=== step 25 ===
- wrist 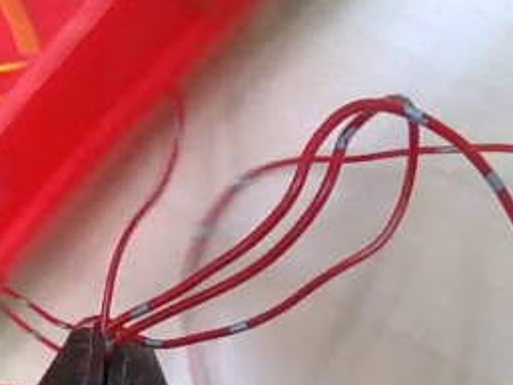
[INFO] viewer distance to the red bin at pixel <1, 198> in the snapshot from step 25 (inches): 6.4
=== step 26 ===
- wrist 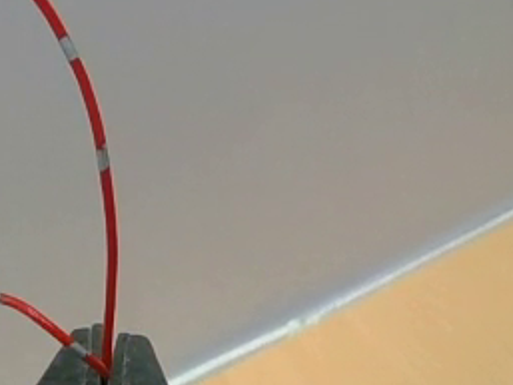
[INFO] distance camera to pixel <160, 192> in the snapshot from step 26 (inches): 17.2
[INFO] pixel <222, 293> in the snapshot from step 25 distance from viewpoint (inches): 7.4
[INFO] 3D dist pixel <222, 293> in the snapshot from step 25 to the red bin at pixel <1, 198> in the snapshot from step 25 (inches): 2.3
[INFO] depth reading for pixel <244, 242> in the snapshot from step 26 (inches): 19.4
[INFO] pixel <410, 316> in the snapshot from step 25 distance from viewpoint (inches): 7.0
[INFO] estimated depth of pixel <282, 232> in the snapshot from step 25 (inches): 7.3
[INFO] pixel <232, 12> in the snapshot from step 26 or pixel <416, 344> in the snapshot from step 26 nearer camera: pixel <232, 12> in the snapshot from step 26
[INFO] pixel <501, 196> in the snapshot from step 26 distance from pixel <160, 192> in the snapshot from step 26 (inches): 11.1
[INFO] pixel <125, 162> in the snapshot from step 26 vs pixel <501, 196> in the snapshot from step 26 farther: pixel <501, 196> in the snapshot from step 26
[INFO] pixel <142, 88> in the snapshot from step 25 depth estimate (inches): 6.3
